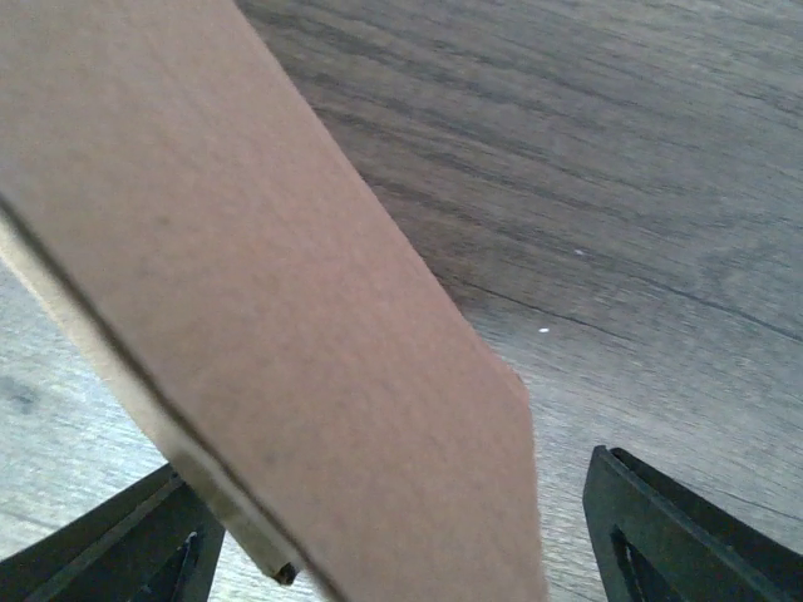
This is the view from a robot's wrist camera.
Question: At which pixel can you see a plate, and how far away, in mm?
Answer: No plate in this image

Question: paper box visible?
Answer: Yes

